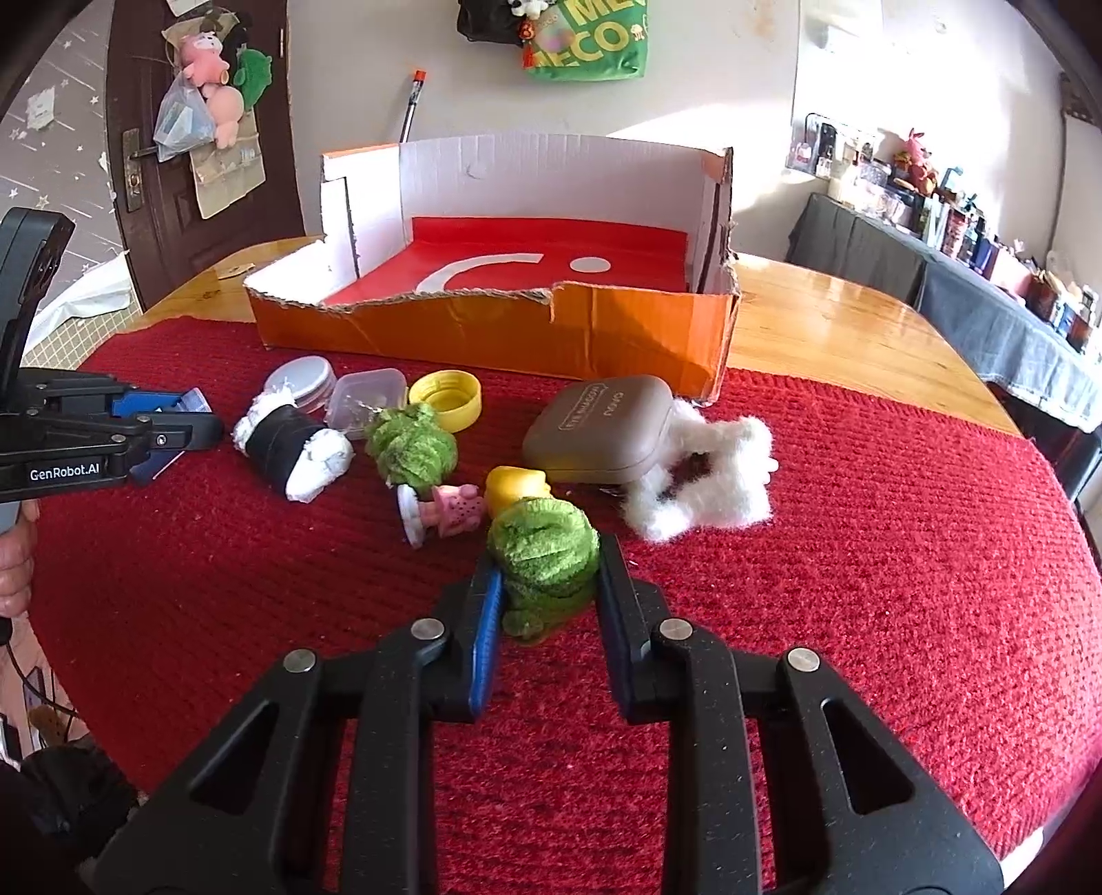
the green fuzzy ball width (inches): 1
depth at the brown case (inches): 5
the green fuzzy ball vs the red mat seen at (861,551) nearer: green fuzzy ball
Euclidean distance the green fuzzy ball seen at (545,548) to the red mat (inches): 5
